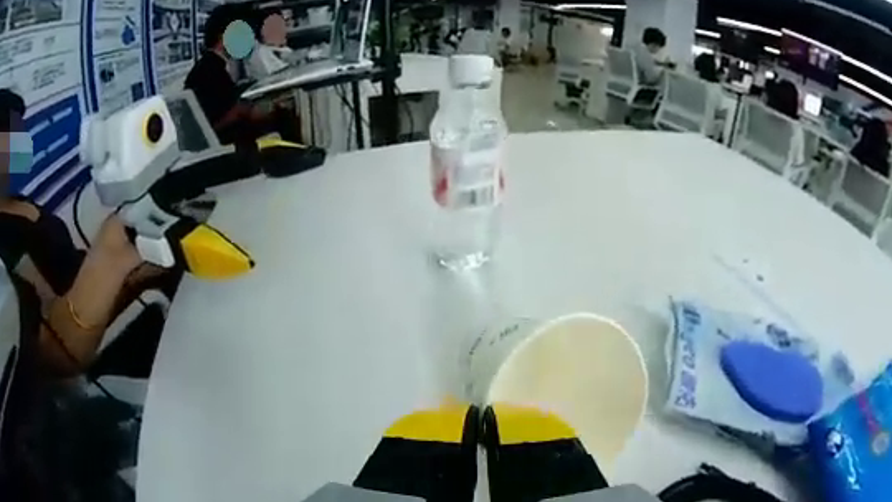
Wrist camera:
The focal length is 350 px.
Tell me the distance from the camera to the paper cup seen at [577, 367]. about 122mm
How wide do my fingers need to spread to hold the bottle seen at [466, 131]? about 51mm
camera to the bottle seen at [466, 131] distance pls about 238mm
